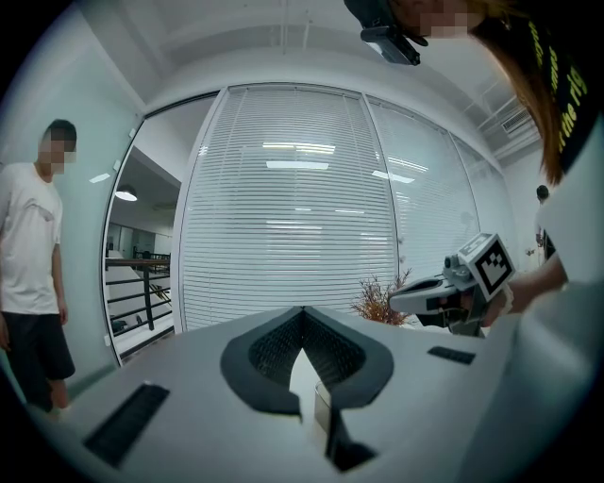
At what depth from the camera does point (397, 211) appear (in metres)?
0.678

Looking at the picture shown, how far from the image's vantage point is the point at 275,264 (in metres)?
0.614

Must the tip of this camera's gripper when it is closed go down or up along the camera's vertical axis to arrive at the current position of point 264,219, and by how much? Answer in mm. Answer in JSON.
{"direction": "up", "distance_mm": 146}

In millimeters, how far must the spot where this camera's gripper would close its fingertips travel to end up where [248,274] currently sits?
559

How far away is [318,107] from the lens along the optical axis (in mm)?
770

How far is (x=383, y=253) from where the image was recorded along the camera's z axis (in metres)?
0.654

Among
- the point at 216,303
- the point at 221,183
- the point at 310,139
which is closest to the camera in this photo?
the point at 216,303

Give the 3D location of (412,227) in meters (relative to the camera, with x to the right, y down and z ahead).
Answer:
(0.617, -0.066, 0.683)

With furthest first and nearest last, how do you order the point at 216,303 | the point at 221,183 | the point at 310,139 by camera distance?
the point at 310,139, the point at 221,183, the point at 216,303

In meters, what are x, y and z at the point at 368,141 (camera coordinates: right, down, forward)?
(0.418, -0.628, 0.754)

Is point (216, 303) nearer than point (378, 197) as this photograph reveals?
Yes

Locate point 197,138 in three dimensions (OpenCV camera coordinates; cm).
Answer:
(-63.6, -61.5, 63.8)

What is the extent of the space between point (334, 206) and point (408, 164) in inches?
25.39

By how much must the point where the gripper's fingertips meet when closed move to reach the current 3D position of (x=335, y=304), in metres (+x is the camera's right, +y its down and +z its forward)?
(0.141, 0.241, 0.496)

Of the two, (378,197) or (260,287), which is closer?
(260,287)

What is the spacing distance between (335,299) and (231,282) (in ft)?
1.558

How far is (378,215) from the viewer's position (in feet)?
2.233

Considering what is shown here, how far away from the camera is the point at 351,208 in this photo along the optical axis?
0.673 meters

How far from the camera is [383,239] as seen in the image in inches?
26.17

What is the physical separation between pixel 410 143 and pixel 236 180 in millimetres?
1216

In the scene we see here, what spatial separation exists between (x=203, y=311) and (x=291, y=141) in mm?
995

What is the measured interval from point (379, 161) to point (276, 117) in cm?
69.9

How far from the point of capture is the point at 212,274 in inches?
23.08

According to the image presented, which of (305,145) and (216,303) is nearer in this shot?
(216,303)

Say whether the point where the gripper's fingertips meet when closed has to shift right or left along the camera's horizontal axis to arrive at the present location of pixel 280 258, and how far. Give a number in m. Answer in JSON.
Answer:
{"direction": "left", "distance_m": 0.105}

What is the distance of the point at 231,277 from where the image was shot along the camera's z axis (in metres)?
0.593

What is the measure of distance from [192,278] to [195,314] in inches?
7.09
